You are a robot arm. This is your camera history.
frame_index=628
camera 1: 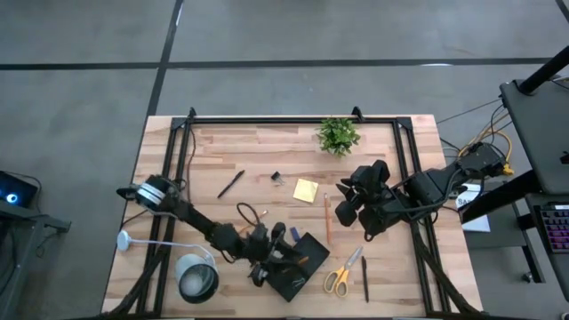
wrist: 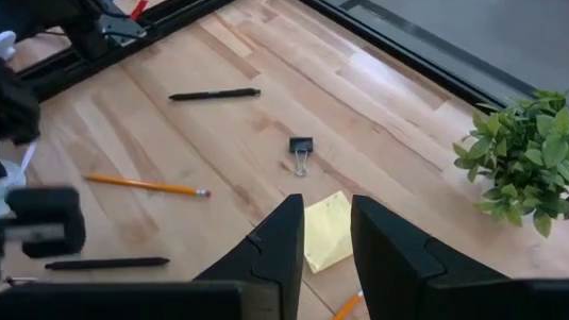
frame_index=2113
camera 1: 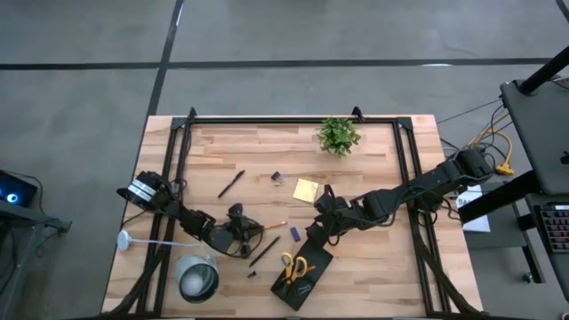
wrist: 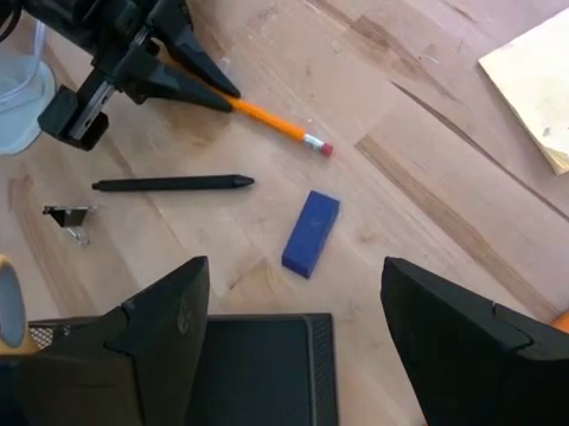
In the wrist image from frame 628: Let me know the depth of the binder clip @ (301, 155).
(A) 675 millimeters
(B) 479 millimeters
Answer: B
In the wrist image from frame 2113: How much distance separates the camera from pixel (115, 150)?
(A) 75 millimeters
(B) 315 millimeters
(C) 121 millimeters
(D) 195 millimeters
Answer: B
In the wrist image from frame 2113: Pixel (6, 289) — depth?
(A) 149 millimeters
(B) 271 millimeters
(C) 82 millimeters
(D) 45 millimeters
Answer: A
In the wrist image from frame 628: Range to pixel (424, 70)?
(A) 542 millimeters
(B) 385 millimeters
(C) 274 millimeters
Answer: A
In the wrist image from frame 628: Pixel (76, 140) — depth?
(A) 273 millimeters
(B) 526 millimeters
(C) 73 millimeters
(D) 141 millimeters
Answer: B
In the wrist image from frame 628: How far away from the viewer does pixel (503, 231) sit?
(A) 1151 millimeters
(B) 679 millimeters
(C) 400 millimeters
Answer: C
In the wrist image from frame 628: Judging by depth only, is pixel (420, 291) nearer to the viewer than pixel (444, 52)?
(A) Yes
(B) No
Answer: A
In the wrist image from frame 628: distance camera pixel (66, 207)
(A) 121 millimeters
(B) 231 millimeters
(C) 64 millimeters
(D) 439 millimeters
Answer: B
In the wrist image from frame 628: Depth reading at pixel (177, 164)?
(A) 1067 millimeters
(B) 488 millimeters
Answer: B
